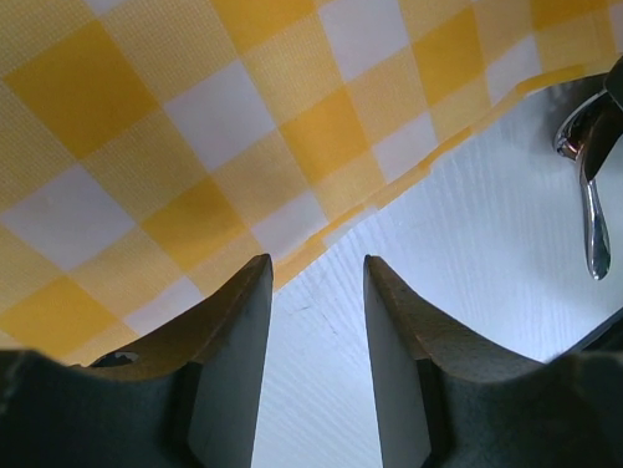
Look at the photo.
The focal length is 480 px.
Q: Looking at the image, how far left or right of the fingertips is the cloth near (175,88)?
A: Left by 3.6 cm
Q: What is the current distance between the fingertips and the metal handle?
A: 21.4 cm
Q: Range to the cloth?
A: 12.7 cm
